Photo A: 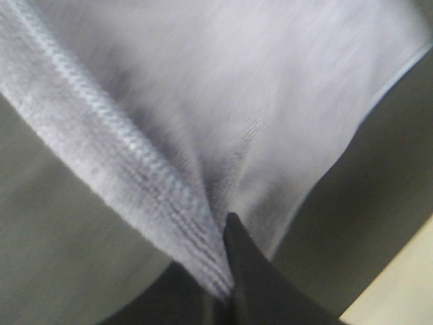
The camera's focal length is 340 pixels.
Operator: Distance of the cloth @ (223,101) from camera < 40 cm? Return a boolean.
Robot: true
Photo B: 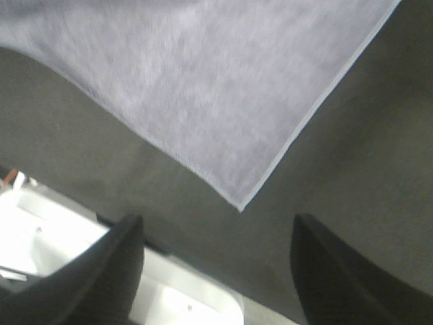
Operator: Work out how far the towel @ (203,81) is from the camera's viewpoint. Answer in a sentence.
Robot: From the viewpoint of this photo, the towel @ (203,81) is 35.0 cm away.
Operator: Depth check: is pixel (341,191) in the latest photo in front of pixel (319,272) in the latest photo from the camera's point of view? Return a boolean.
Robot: false
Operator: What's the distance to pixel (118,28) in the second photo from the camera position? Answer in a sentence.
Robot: In camera coordinates, pixel (118,28) in the second photo has a depth of 34.7 cm.
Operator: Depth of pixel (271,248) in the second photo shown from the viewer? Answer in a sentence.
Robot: Pixel (271,248) in the second photo shown is at a depth of 36.8 cm.
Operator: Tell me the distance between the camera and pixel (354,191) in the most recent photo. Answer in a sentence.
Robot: The distance between the lens and pixel (354,191) in the most recent photo is 35.5 cm.
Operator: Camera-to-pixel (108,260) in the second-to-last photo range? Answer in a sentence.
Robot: From the lens, pixel (108,260) in the second-to-last photo is about 26.0 cm away.
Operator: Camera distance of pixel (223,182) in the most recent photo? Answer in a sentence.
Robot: The camera's distance to pixel (223,182) in the most recent photo comes out to 36.3 cm.
